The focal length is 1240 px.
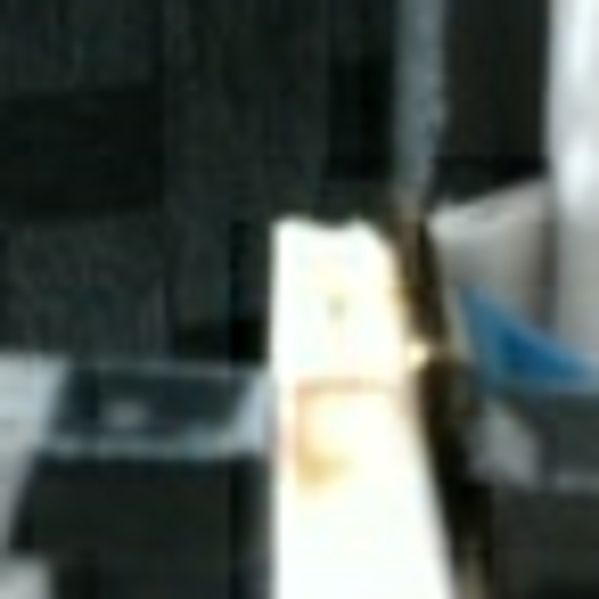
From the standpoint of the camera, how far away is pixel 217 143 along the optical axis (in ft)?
0.892

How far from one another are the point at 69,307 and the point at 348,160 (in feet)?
0.235

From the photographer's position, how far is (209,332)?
29.4 cm

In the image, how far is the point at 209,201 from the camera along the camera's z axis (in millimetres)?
278

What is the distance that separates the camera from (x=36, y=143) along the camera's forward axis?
0.847 ft

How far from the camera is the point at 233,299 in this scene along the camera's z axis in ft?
0.959

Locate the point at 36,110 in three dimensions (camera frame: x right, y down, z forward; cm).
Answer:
(-5.4, -3.9, 25.5)

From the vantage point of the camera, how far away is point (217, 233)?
28.2 centimetres

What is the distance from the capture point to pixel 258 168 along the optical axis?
278mm

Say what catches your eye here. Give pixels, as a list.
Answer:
- narrow white block (348, 463)

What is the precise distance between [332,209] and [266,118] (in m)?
0.029

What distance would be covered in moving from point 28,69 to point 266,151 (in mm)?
55

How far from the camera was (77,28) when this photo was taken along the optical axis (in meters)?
0.251

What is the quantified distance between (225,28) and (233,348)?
0.258 ft

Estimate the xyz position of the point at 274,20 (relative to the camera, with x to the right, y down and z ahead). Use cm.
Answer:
(-0.5, -5.9, 26.3)
